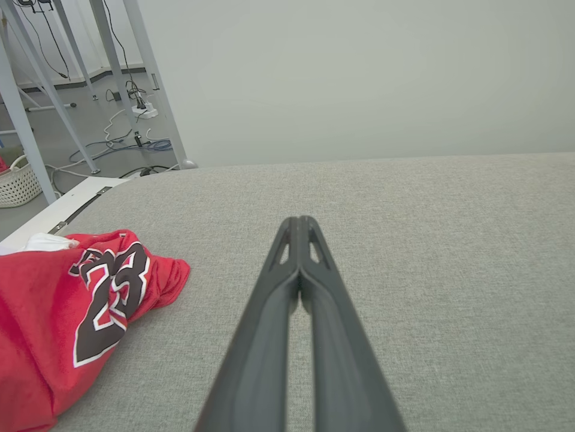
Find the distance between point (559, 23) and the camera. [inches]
18.9 inches.
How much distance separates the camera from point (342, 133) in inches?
25.8 inches.
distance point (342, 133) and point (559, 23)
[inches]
16.8 inches.
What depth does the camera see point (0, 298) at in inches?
7.1 inches.
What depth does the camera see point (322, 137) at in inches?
26.2 inches.
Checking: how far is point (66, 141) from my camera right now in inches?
62.1 inches.
